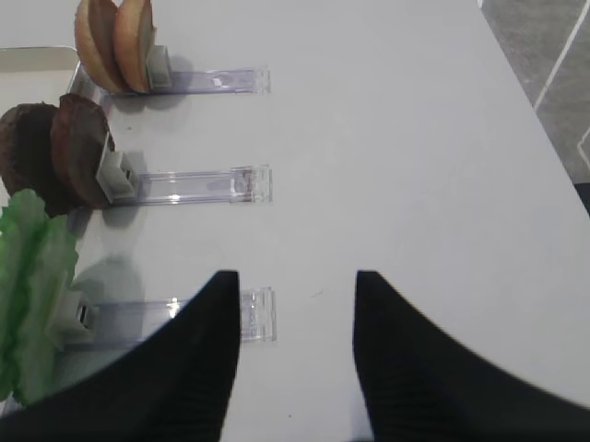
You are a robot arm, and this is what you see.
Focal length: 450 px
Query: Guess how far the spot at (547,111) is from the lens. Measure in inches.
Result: 63.4 in.
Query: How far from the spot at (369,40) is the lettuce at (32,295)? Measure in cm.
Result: 43.2 cm.
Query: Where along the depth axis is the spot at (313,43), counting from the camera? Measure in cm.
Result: 51.2 cm.
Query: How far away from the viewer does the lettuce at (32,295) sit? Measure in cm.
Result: 23.1 cm.
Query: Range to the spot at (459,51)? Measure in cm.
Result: 51.2 cm.
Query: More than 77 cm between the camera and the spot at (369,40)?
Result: No.
